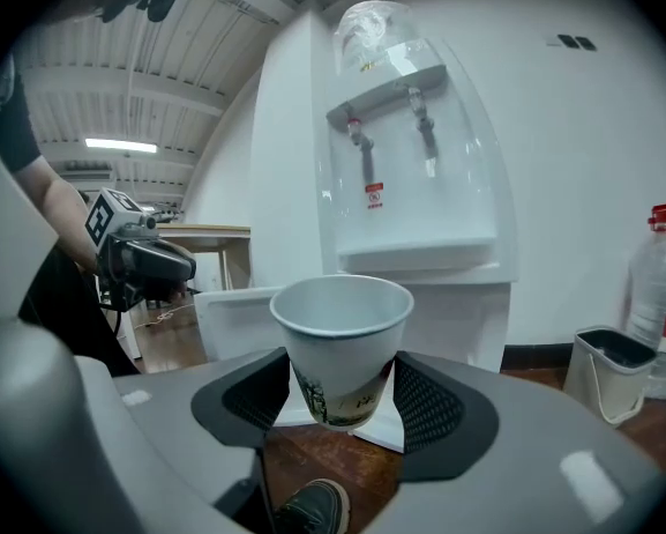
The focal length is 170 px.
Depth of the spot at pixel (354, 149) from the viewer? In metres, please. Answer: Roughly 0.309 metres
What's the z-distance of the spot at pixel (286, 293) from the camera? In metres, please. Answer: Roughly 0.096 metres
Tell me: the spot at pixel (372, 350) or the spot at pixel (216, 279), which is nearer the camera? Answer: The spot at pixel (372, 350)
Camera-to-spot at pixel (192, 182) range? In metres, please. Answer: Roughly 3.230 metres
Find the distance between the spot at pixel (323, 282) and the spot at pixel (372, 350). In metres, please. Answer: Roughly 0.053 metres
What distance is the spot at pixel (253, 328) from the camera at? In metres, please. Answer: Roughly 0.358 metres
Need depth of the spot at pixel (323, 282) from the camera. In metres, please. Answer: Roughly 0.106 metres
